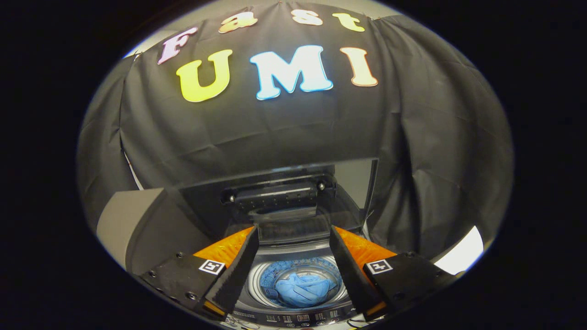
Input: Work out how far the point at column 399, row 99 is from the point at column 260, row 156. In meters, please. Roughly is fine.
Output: 0.83 m
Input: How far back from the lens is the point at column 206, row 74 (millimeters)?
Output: 472 mm
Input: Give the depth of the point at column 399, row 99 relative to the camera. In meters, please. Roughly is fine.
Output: 0.57 m
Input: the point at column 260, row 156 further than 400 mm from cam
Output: yes
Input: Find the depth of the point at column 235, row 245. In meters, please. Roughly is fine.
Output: 0.10 m
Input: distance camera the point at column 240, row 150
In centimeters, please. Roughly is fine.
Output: 68 cm
